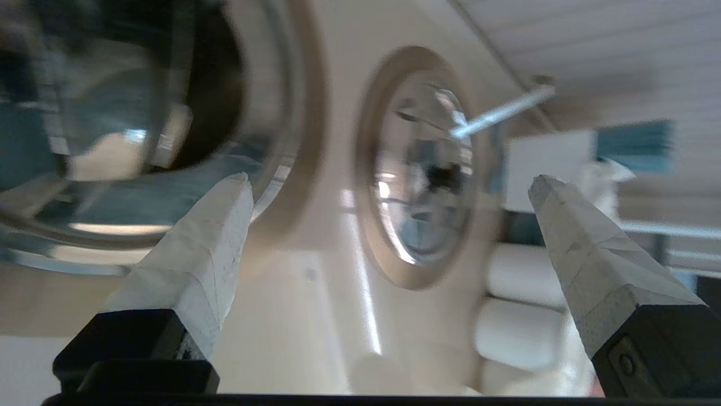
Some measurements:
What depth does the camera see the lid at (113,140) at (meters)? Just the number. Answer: 0.21
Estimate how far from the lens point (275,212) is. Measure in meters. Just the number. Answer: 0.29
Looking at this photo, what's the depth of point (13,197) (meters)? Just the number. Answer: 0.18
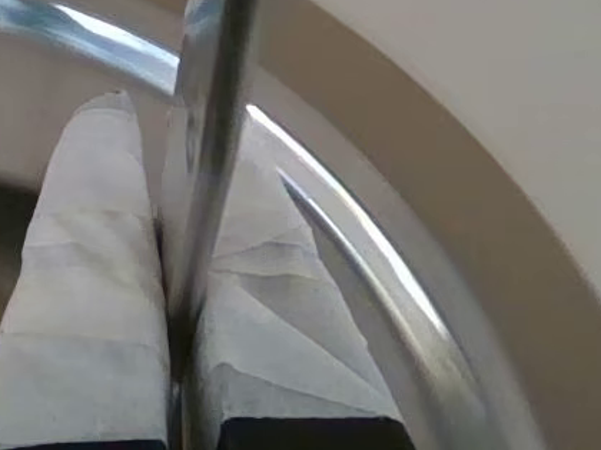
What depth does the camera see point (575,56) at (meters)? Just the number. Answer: 0.26
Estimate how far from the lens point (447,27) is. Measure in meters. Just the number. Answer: 0.24
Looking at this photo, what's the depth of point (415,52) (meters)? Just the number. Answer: 0.23
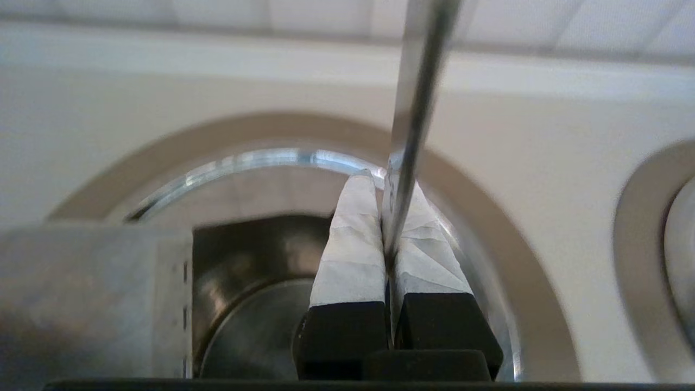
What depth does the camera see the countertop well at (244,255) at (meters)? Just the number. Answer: 0.21
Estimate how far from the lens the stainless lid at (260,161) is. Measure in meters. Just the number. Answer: 0.23
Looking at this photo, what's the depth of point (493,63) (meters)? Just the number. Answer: 0.27
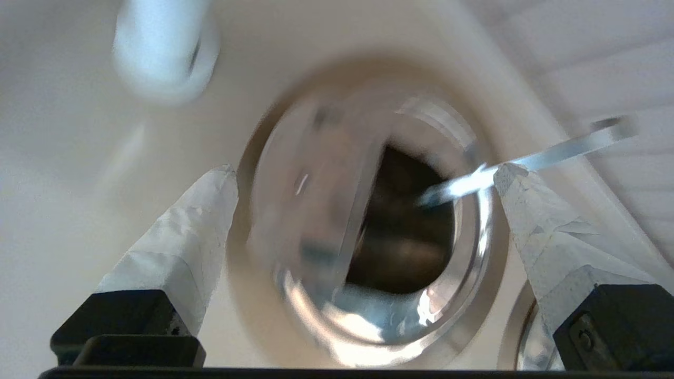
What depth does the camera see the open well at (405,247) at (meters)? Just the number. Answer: 0.31
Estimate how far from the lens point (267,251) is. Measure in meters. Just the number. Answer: 0.25
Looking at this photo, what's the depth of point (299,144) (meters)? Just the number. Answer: 0.25
